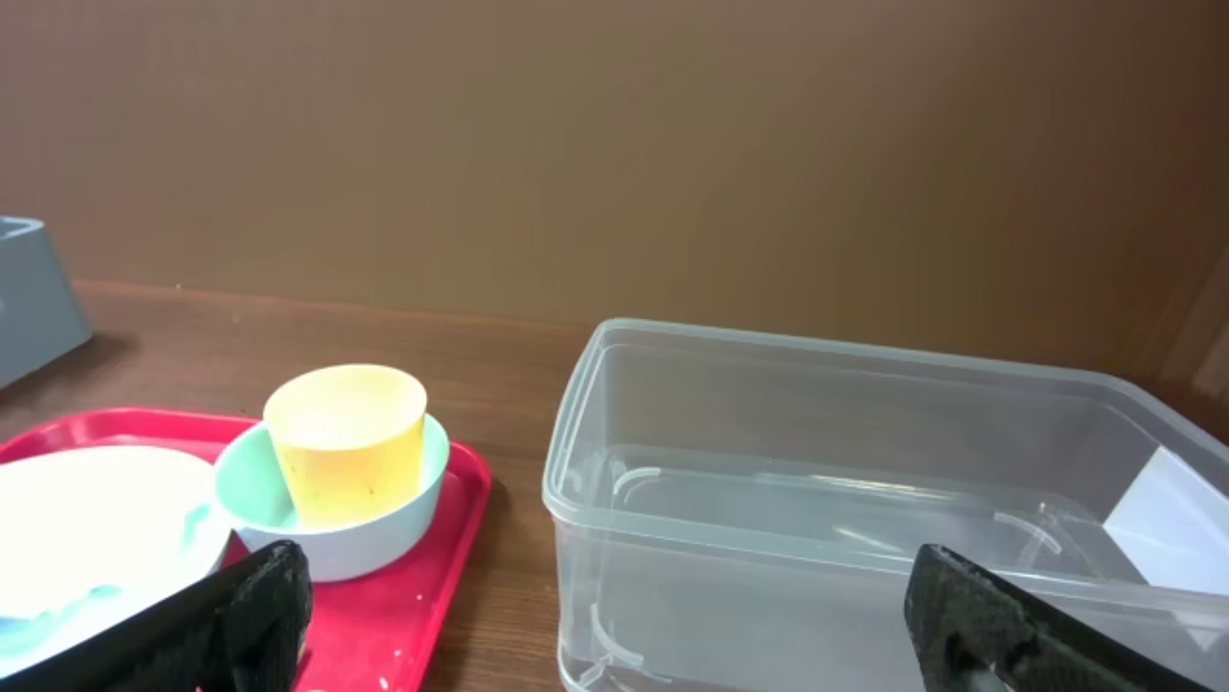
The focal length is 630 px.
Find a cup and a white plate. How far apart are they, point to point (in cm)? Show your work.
Cup: at (342, 414), depth ≈ 32.0 cm
White plate: at (112, 527), depth ≈ 33.8 cm
Difference across the image ≈ 14.9 cm
Depth difference = 33.8 − 32.0 = 1.8 cm
Straight-line distance = √(difference across the image² + depth difference²) = √(14.9² + 1.8²) = 15.0 cm
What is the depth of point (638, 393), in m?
0.404
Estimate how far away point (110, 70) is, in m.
0.554
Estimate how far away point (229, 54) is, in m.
0.542
